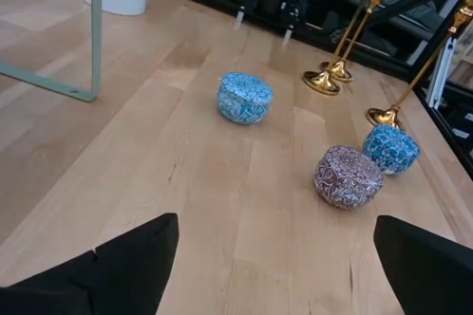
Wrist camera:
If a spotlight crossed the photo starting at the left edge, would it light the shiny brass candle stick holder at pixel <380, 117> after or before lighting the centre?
After.
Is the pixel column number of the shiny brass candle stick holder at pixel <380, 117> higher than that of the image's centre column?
Yes.
